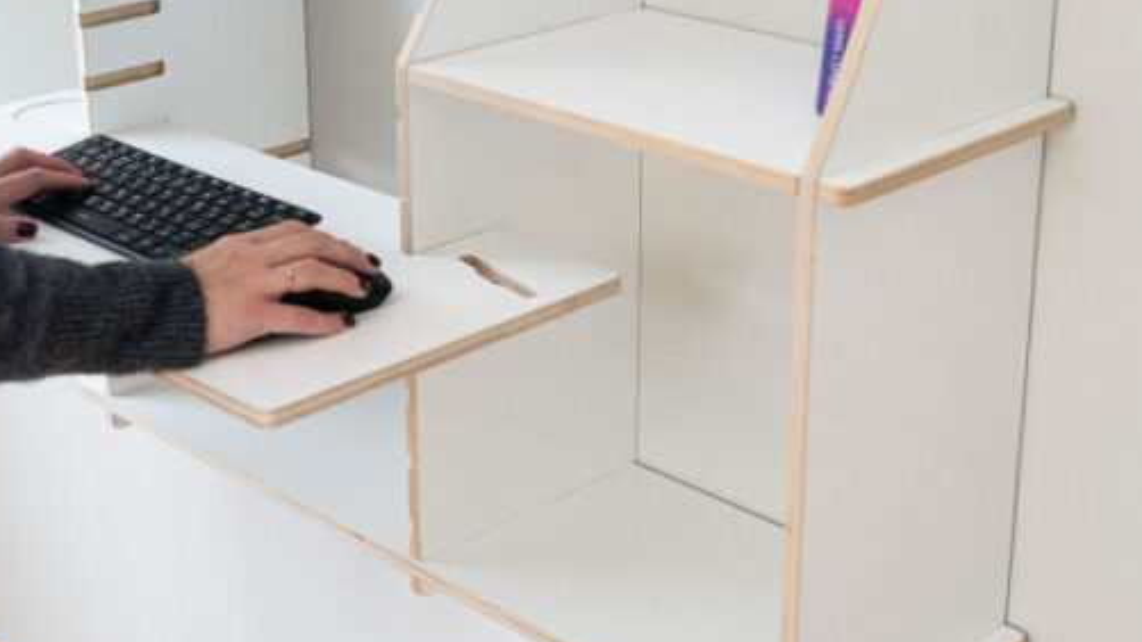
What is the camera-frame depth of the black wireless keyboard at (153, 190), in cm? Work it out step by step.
Edges: (82, 140), (314, 224)
Physical span parallel to the image plane: about 20.8 cm
Span in pixels = sqrt((314 - 82)^2 + (224 - 140)^2) = 247 px
Focal length: about 1840 px
Distance = focal length * physical span / span in pixels = 1840 * 20.8 / 247 = 154.9 cm
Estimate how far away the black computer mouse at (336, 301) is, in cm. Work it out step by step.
Edges: (283, 302), (390, 279)
Physical span parallel to the image plane: about 7.9 cm
Span in pixels = sqrt((390 - 283)^2 + (302 - 279)^2) = 109 px
Distance = focal length * physical span / span in pixels = 1840 * 7.9 / 109 = 133.4 cm
